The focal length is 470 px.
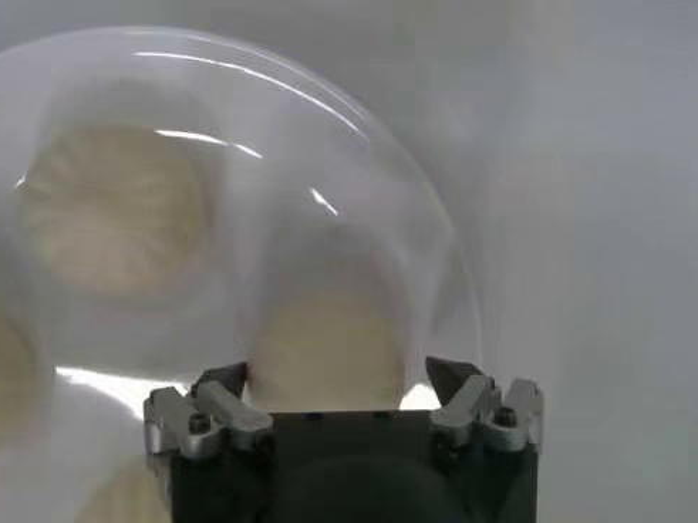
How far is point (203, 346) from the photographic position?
0.238m

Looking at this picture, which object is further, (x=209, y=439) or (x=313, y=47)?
(x=313, y=47)

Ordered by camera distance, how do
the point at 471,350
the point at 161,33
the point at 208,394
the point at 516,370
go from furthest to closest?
the point at 516,370, the point at 471,350, the point at 161,33, the point at 208,394

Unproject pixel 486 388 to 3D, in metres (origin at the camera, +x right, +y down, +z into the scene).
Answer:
(0.052, 0.048, 0.179)

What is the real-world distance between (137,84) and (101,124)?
0.026 metres

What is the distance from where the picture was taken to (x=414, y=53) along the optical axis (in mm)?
268

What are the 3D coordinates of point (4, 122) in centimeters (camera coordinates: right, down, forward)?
(-16.0, -6.4, 20.9)

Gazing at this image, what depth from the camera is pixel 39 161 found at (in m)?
0.213

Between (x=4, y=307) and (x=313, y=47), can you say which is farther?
(x=313, y=47)

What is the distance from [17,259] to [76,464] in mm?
106

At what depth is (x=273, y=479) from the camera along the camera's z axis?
12.7 centimetres

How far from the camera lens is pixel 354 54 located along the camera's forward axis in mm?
261

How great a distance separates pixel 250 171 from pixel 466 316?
0.134m

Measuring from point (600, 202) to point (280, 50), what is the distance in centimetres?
20.6

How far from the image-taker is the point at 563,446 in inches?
10.88

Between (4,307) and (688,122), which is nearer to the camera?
(4,307)

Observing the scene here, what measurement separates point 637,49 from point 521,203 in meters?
0.124

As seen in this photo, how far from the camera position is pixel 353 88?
26.1cm

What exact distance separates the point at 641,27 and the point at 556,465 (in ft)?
0.882

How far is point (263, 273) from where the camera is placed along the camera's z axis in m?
0.243

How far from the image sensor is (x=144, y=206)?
221 mm

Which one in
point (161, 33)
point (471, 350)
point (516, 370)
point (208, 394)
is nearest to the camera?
point (208, 394)

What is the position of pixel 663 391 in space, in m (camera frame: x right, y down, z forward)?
(0.191, 0.079, 0.290)
